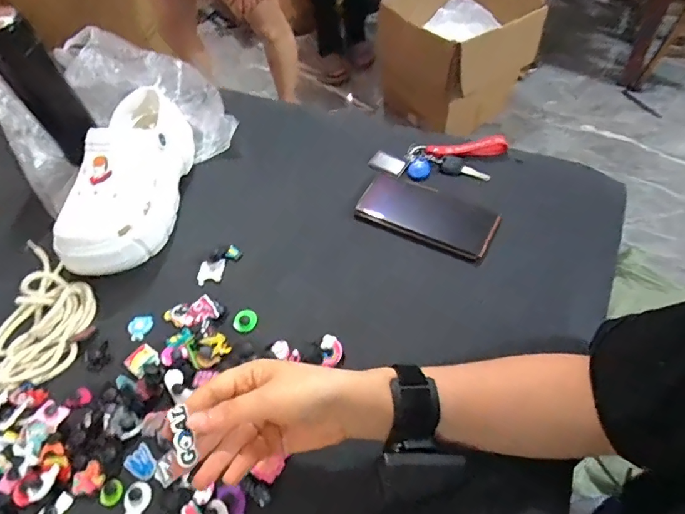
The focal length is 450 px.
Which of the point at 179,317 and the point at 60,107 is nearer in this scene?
the point at 179,317

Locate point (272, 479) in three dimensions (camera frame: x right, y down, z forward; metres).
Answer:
(-0.061, 0.194, 0.388)

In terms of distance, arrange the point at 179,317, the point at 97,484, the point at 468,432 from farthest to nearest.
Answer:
the point at 179,317, the point at 97,484, the point at 468,432

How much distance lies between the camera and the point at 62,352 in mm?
469

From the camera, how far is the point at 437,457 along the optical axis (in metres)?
0.33

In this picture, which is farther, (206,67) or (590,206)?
(206,67)

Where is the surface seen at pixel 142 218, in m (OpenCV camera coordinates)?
(-0.226, -0.043, 0.506)

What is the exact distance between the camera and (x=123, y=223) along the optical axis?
0.49 metres

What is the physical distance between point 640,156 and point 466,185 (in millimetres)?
1460

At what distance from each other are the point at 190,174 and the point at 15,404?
13.10 inches

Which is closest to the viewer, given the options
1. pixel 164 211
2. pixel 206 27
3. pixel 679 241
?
pixel 164 211

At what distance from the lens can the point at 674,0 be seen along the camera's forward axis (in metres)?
2.12

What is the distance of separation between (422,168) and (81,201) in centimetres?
40.0

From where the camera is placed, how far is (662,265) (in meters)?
1.34

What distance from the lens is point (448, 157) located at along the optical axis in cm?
57.2

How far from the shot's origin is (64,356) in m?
0.47

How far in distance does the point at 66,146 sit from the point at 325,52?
5.646 ft

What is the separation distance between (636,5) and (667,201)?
98.9 cm

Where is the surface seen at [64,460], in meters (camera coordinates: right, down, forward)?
(-0.253, 0.186, 0.408)

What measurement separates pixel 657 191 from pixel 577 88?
567 mm

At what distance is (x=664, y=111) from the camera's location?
5.794ft

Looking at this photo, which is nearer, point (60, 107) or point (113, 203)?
point (113, 203)

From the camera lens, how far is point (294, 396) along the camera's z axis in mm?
318
